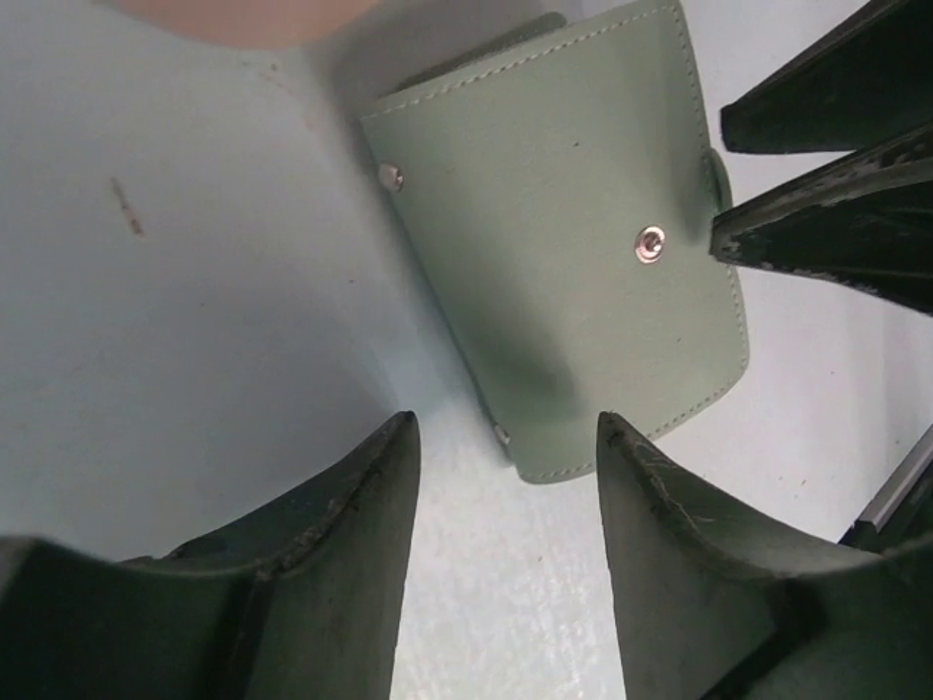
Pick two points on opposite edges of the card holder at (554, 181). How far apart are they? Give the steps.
Physical size ≈ 8.0 cm
Opposite edges: (438, 302), (724, 172)
Apparent size = √((724 - 438)² + (302 - 172)²) = 314 px
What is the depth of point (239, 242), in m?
0.12
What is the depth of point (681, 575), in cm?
7.4
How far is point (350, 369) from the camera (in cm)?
14.3
